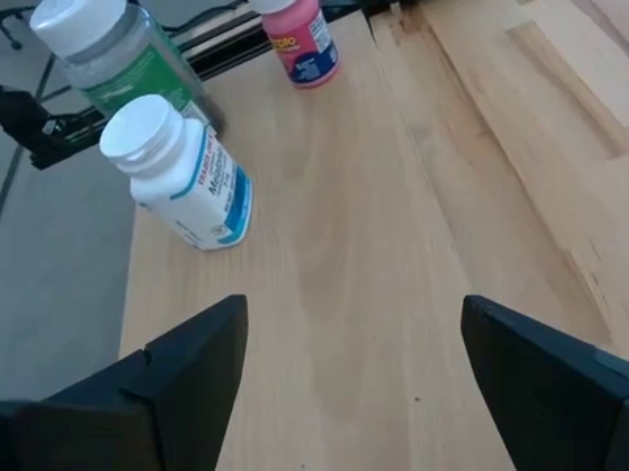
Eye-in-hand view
Which object lies further away from the lens, pixel x=581, y=381 or the blue-labelled bottle at pixel x=177, y=170?
The blue-labelled bottle at pixel x=177, y=170

Next, the distance between the blue-labelled bottle at pixel x=177, y=170 and pixel x=167, y=323. (in inches) A rough figure will do.
Approximately 4 in

Guess how far pixel x=336, y=79 is from the lens. (in inches) A rough figure will do.
Approximately 11 in

What's the straight distance from pixel x=333, y=397 over to pixel x=8, y=276 in inches? A rough figure will do.
Approximately 84 in

Depth estimate for pixel x=28, y=287, please. (in inches) A rough figure will do.
Approximately 69 in

Which is nearer to the camera, would you say: pixel x=167, y=323 or pixel x=333, y=397?
Pixel x=333, y=397

